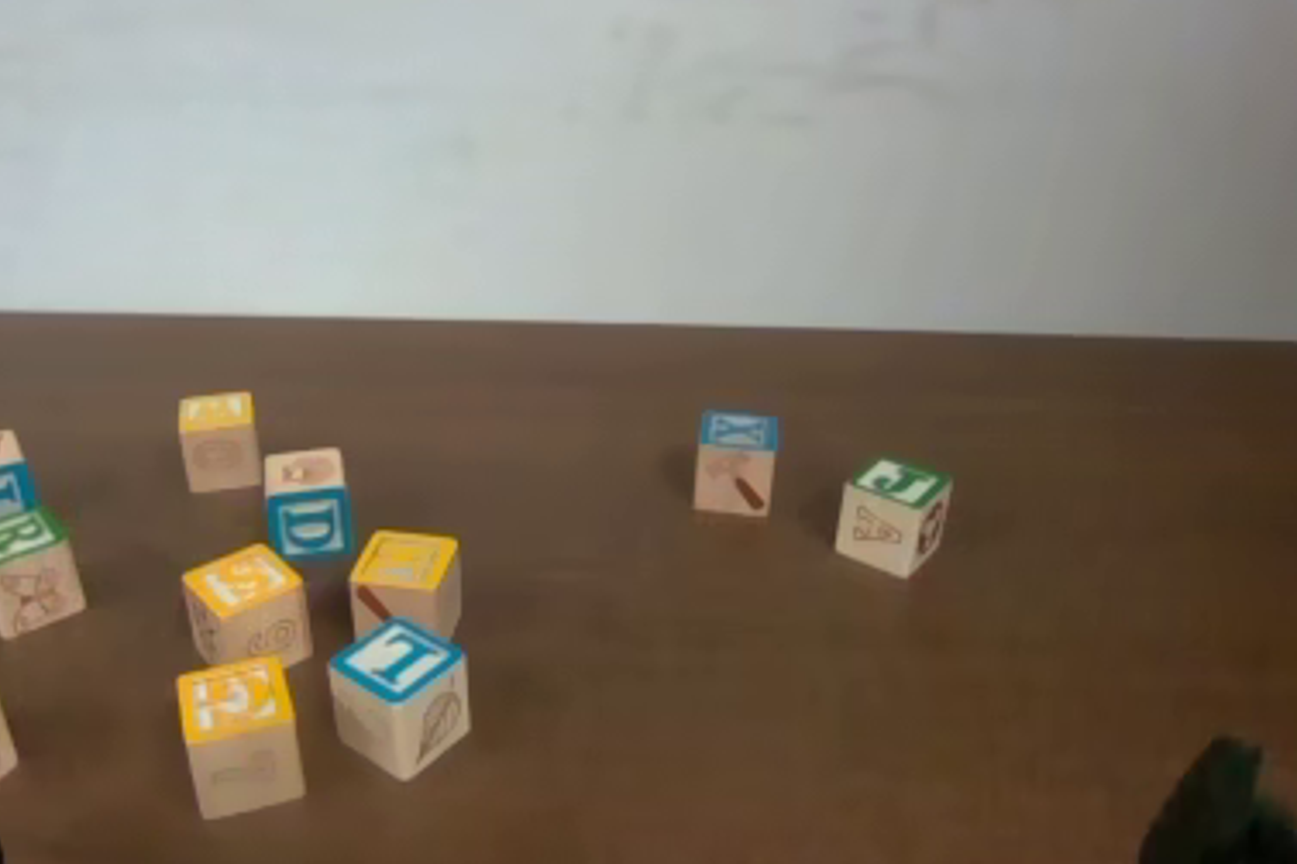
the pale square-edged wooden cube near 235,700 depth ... 32 centimetres.
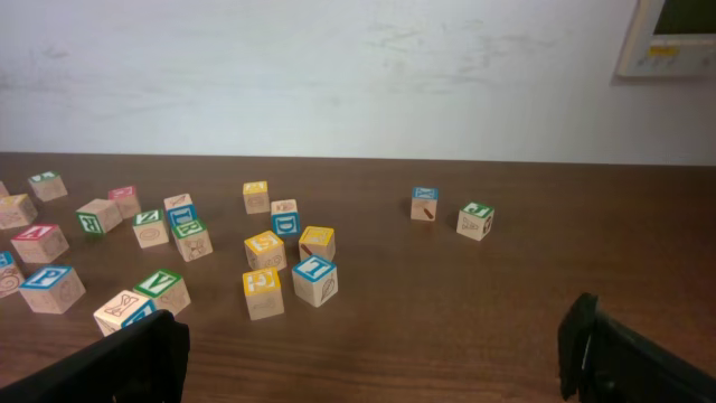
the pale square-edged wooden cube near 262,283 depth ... 32 centimetres.
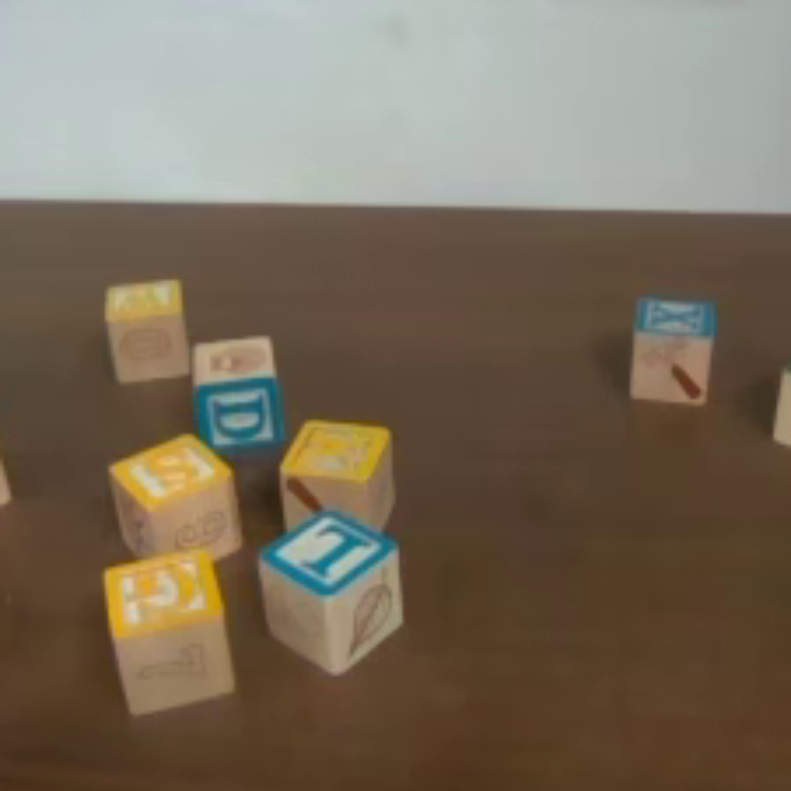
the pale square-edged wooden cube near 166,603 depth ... 31 centimetres.
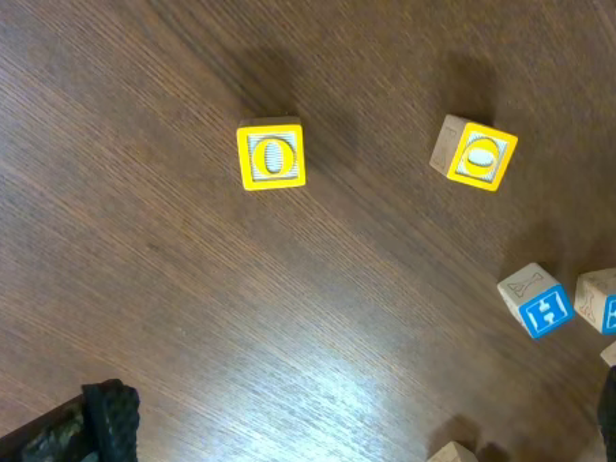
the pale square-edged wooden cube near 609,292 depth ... 28 centimetres.
